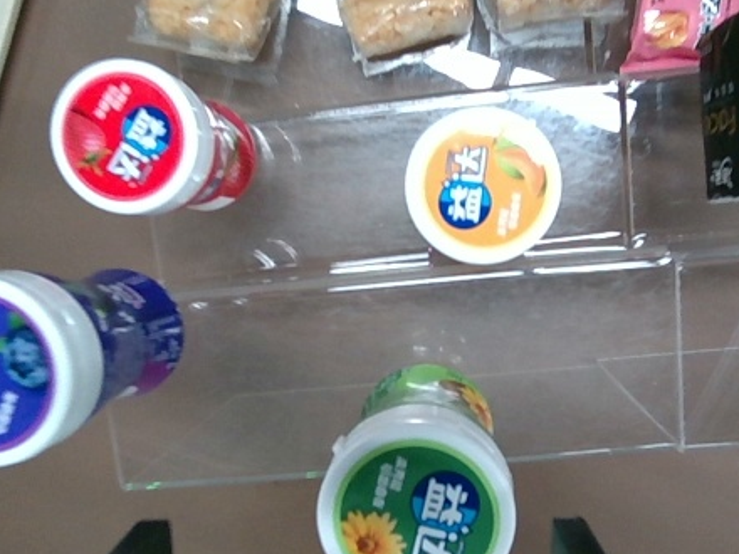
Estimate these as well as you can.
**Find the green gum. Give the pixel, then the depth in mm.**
(417,511), 172 millimeters

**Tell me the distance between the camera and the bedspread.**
no bedspread visible

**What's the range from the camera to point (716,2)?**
305 millimeters

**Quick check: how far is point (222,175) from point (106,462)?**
253 millimeters

